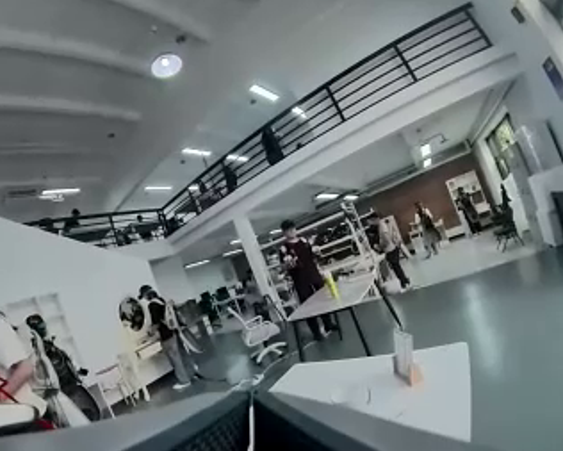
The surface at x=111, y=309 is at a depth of 11.6 ft.
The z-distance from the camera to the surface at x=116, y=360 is 10.3 ft.
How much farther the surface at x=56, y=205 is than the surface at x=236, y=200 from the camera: 6.7 ft.
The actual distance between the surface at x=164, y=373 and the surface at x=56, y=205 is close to 24.5 ft.
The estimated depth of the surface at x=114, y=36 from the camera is 14.4 ft.
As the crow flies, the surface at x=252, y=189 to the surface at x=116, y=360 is 12.3 ft.
